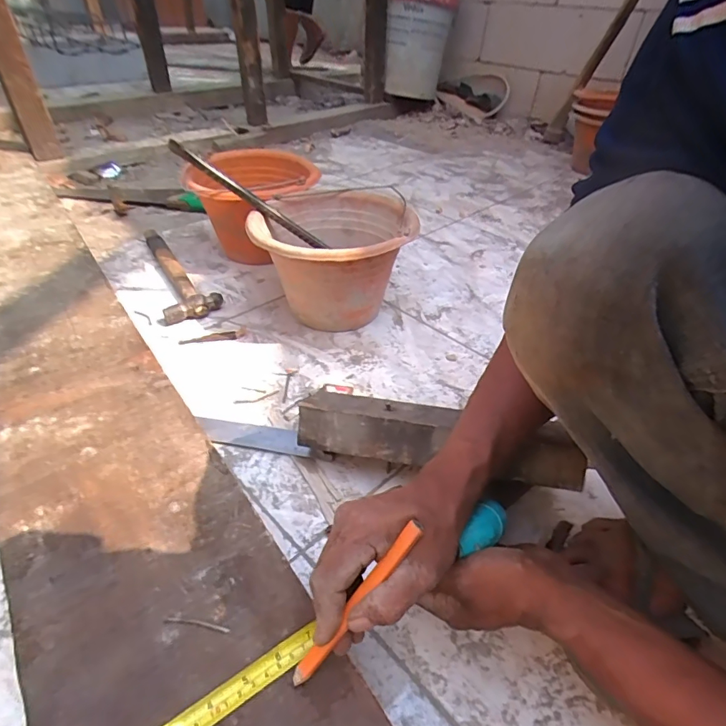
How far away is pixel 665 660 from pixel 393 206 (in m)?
0.640

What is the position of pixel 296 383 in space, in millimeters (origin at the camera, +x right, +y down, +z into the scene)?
(-93, 29, 622)

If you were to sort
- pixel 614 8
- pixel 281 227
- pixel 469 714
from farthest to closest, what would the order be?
1. pixel 614 8
2. pixel 281 227
3. pixel 469 714

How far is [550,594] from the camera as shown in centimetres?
30.6

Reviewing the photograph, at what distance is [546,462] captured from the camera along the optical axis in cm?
43.8

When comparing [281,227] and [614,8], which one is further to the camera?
[614,8]

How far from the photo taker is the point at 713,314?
7.30 inches

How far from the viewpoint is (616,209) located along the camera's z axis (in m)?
0.209

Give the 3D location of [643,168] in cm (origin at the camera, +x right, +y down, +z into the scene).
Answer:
(14.0, -9.8, 22.3)

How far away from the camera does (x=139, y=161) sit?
4.252ft

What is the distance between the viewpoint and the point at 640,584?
15.12 inches

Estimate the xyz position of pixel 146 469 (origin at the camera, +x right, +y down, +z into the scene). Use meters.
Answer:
(-0.214, 0.106, 0.441)

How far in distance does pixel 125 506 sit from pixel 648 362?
1.405 ft

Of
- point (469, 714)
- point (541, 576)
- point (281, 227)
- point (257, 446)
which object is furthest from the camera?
point (281, 227)

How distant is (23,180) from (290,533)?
42.32 inches

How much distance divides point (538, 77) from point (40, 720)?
2.069m

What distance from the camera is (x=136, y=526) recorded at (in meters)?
0.396

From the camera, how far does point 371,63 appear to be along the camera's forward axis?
5.187 feet

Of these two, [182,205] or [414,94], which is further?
[414,94]

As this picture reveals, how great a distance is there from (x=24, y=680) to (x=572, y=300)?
0.427m

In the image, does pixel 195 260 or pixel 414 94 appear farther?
pixel 414 94

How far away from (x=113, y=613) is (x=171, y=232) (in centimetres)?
82.6

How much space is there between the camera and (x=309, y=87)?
2109 mm
